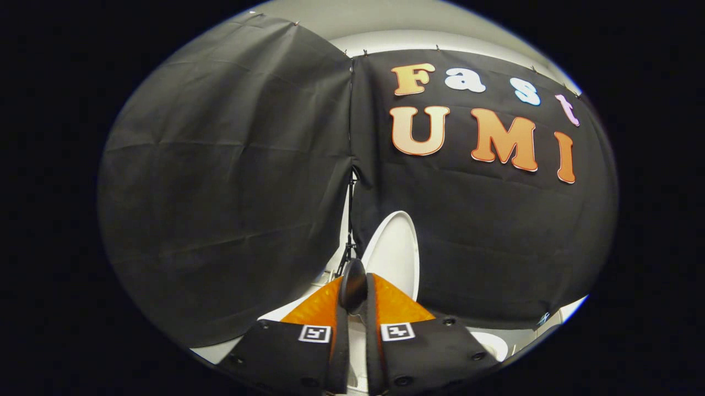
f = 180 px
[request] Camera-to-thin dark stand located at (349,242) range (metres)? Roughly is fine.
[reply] 1.24 m.
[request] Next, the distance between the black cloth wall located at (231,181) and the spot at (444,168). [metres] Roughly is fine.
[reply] 0.95 m.
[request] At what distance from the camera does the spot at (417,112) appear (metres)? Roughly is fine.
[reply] 0.86 m.
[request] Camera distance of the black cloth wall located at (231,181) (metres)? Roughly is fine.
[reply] 0.52 m.
